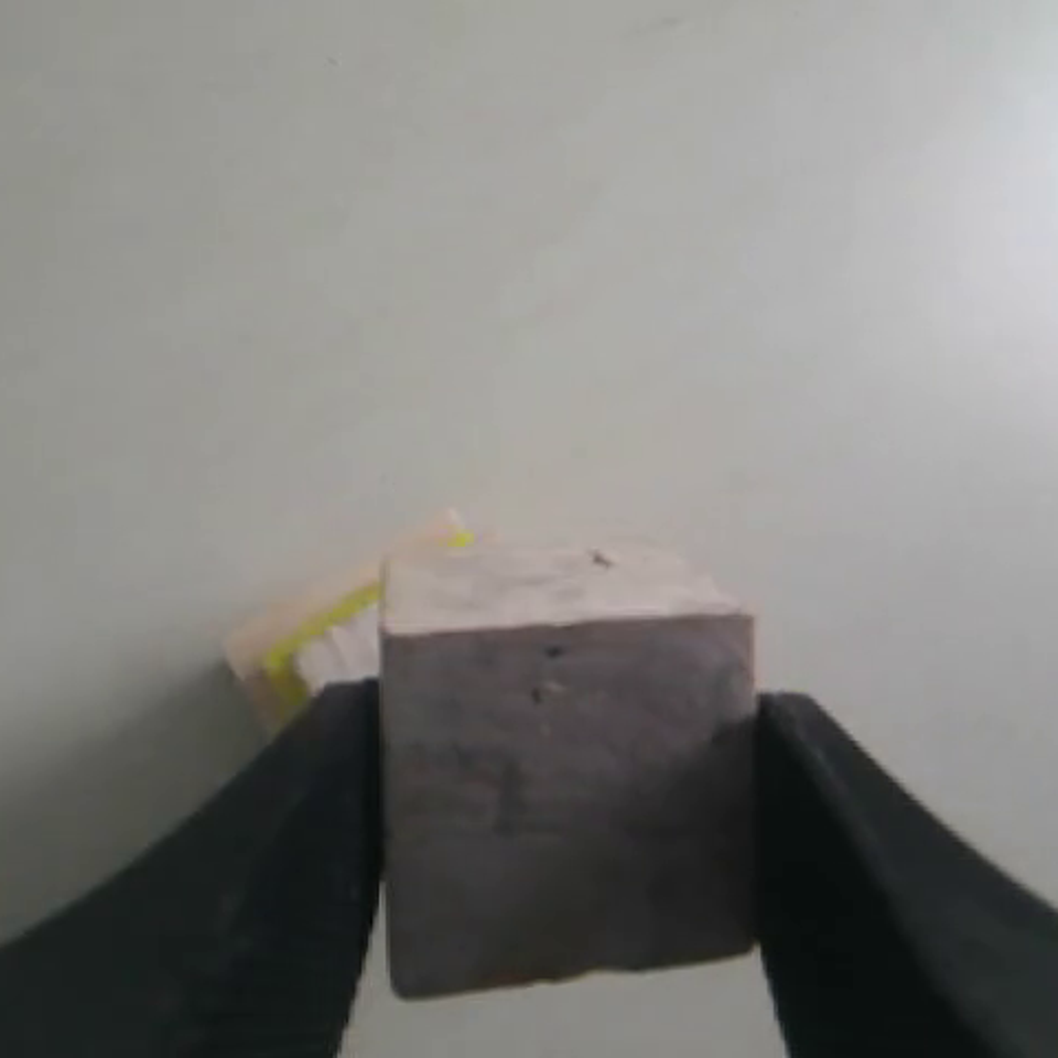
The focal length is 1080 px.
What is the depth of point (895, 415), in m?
0.484
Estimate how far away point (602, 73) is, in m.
0.483
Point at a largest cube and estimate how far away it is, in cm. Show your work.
Pixel: (567, 704)
Opposite edges: (383, 773), (749, 763)
Apparent size = sqrt((749 - 383)**2 + (773 - 763)**2) = 366 px
True size ~ 3.7 cm
Depth = focal length * true size / apparent size = 1080 * 3.7 / 366 = 10.9 cm
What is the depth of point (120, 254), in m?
0.412
